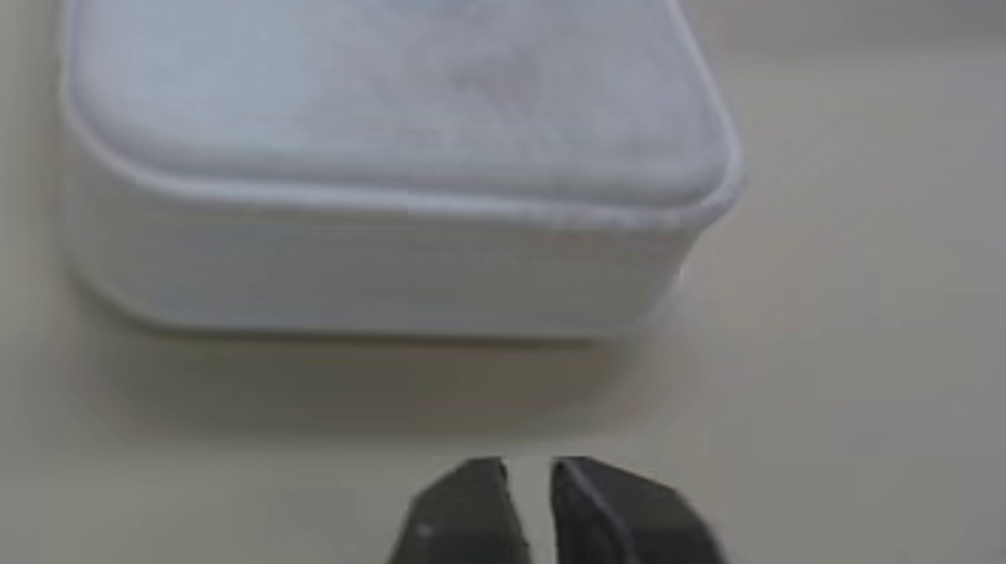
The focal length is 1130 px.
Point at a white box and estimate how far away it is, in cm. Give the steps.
Pixel: (381, 46)
Opposite edges: (60, 35), (690, 35)
Apparent span = 690 - 60 = 630 px
Actual span: about 7.7 cm
Depth = focal length * actual span / apparent span = 1130 * 7.7 / 630 = 13.8 cm
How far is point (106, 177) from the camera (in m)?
0.12
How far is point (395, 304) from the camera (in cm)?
13.6
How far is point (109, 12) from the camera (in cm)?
12.4
